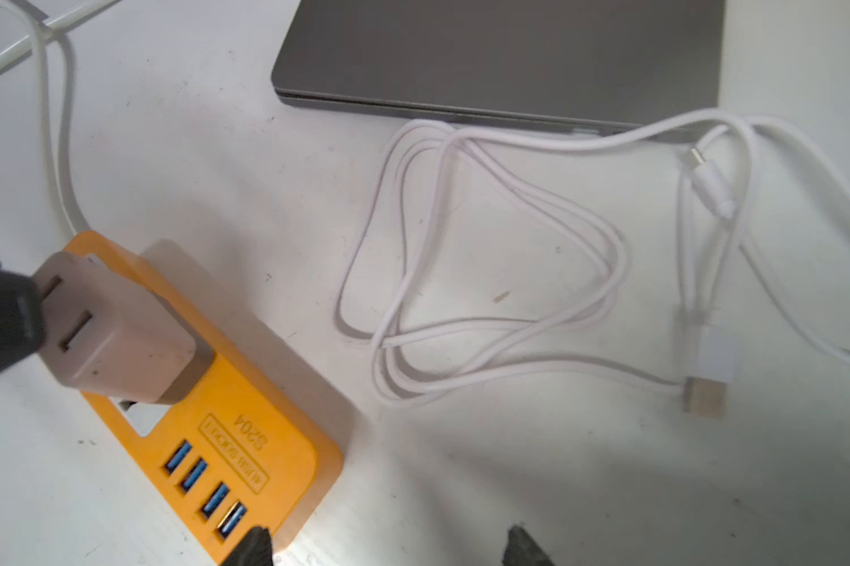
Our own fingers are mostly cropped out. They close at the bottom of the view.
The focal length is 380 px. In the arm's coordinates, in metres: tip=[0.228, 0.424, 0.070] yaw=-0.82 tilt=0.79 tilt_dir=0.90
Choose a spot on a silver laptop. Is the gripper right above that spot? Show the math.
Silver laptop: pixel (598, 62)
Where the gripper would land: (405, 517)
Offset right in the picture ≈ 0.094 m
Offset up in the picture ≈ 0.186 m
Picture right, in the arm's axes = (cos(yaw), sin(yaw)) = (cos(-0.82), sin(-0.82)) = (0.682, -0.731)
Picture up, in the arm's axes = (-sin(yaw), cos(yaw)) = (0.731, 0.682)
Move = offset right × picture right + offset up × picture up = 0.094 × (0.682, -0.731) + 0.186 × (0.731, 0.682) = (0.200, 0.058) m
Goal = tip + move = (0.228, 0.424) + (0.200, 0.058) = (0.428, 0.482) m
Distance to move = √(0.200² + 0.058²) = 0.208 m
Lined up (within 0.02 m)? 0.208 ≥ 0.02, so no
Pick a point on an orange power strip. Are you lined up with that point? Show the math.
Orange power strip: pixel (239, 461)
Where the gripper would land: (405, 517)
Offset right in the picture ≈ -0.056 m
Offset up in the picture ≈ 0.019 m
Picture right, in the arm's axes = (cos(yaw), sin(yaw)) = (cos(-0.82), sin(-0.82)) = (0.682, -0.731)
Picture up, in the arm's axes = (-sin(yaw), cos(yaw)) = (0.731, 0.682)
Move = offset right × picture right + offset up × picture up = -0.056 × (0.682, -0.731) + 0.019 × (0.731, 0.682) = (-0.024, 0.054) m
Goal = tip + move = (0.228, 0.424) + (-0.024, 0.054) = (0.204, 0.478) m
Distance to move = √((-0.024)² + 0.054²) = 0.059 m
Lined up (within 0.02 m)? 0.059 ≥ 0.02, so no
